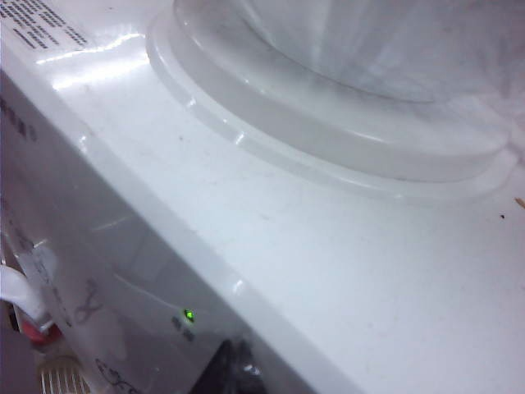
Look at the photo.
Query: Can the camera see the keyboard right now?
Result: No.
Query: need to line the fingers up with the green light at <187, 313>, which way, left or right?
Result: Left.
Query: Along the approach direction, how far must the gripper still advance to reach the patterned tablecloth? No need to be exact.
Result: The camera can't see the patterned tablecloth from here.
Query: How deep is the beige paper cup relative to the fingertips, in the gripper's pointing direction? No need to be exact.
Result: I can't find the beige paper cup in this picture.
